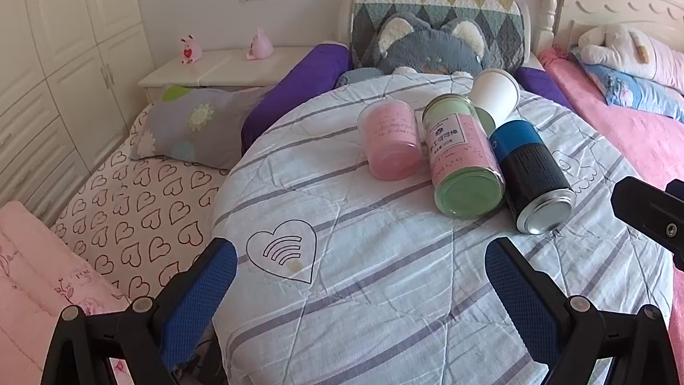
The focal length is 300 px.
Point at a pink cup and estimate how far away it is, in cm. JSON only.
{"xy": [391, 141], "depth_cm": 29.2}
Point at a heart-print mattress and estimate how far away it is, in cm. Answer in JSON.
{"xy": [131, 193], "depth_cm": 88.5}
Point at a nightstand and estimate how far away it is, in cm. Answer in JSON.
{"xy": [219, 71], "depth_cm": 124.4}
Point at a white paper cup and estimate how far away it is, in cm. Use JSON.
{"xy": [495, 93], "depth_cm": 36.6}
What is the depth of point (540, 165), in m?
0.244
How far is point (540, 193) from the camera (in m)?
0.224
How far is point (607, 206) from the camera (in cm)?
26.3
